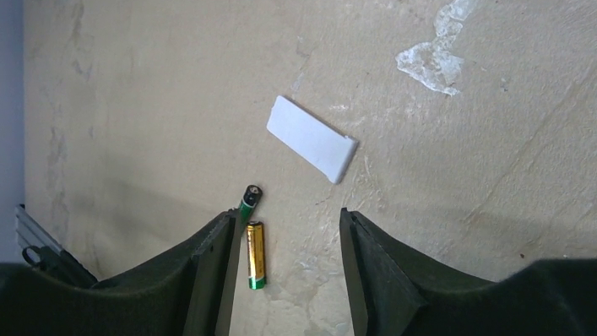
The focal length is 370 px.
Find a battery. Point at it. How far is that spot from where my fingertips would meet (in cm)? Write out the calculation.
Where the fingertips would meet: pixel (290, 206), depth ~ 14.8 cm
Battery: pixel (255, 228), depth ~ 23.5 cm
Ahead = object depth - fingertip depth = 23.5 - 14.8 = 8.7 cm
Right of the fingertips ~ -2.4 cm
Down from the fingertips ~ 3.0 cm
Total distance = sqrt(ahead**2 + right**2 + down**2) = sqrt(8.7**2 + (-2.4)**2 + 3.0**2) = 9.5 cm
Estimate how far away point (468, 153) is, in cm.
15.4
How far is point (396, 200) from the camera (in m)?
0.177
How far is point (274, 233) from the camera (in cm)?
23.4
